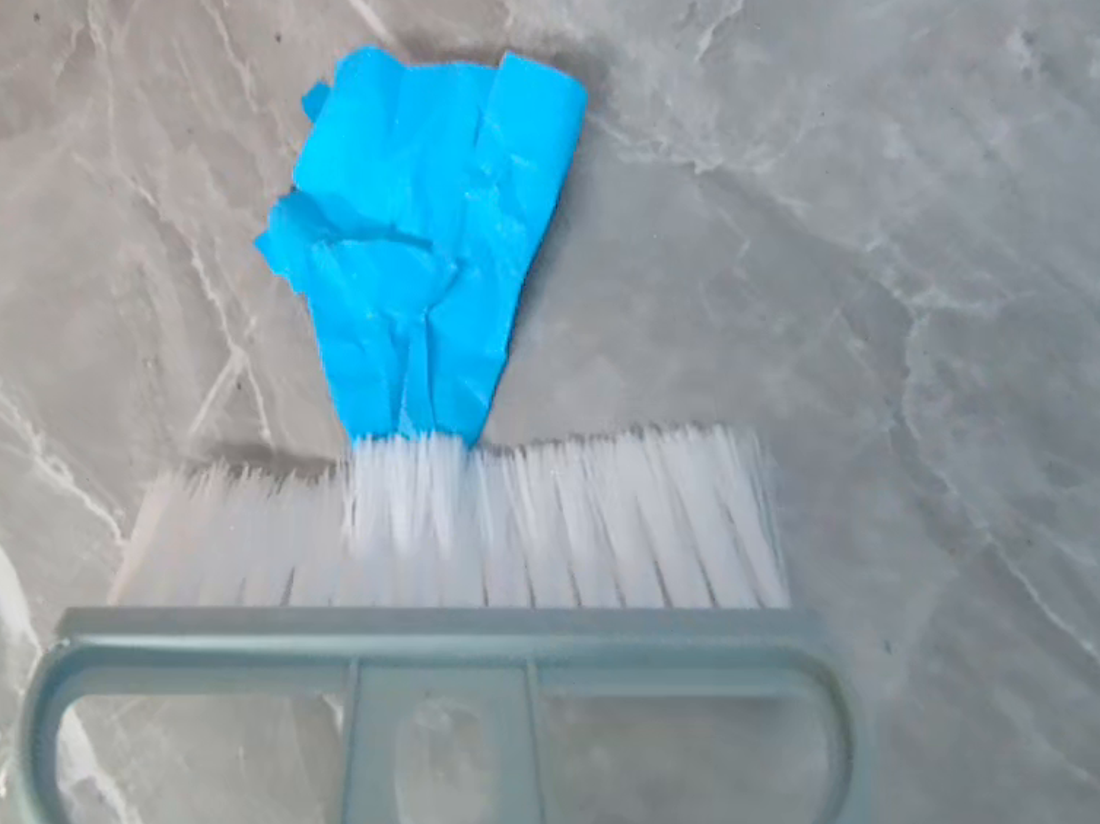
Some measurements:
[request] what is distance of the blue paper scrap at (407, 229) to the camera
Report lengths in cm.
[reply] 18.6
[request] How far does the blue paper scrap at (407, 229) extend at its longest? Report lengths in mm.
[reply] 69
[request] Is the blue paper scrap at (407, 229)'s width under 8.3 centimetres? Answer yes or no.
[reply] Yes
